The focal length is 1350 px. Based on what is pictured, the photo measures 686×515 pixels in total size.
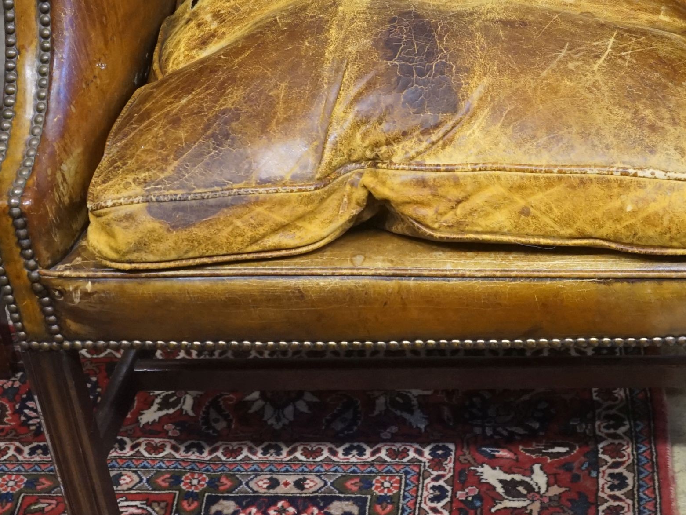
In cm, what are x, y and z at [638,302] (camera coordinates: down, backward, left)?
(4, -131, -29)

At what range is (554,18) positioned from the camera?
1395mm

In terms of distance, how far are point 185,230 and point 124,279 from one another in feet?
0.28

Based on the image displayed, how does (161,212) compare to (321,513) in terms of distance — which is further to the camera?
(321,513)

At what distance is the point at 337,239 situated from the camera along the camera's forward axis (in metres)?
1.35

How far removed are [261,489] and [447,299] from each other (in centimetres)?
53

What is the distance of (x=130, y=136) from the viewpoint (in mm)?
1359

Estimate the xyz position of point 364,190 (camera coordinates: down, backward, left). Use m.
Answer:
(-0.07, -1.31, -0.02)

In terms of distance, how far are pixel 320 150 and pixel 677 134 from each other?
340mm

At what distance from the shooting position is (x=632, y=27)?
1.39 meters

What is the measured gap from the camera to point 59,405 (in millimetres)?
1470

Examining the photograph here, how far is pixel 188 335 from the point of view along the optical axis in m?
1.38

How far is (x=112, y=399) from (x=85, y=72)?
41 centimetres

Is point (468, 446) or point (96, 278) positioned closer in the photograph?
point (96, 278)

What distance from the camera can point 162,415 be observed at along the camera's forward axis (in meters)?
1.86

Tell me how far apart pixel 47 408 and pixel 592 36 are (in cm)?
70

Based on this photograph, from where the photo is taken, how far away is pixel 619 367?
61.8 inches

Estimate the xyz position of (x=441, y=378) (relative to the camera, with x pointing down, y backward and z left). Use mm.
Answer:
(143, -1606, -117)

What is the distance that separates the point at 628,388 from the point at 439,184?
0.56 m

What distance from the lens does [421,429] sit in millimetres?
1795

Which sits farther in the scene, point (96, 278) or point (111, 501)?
point (111, 501)
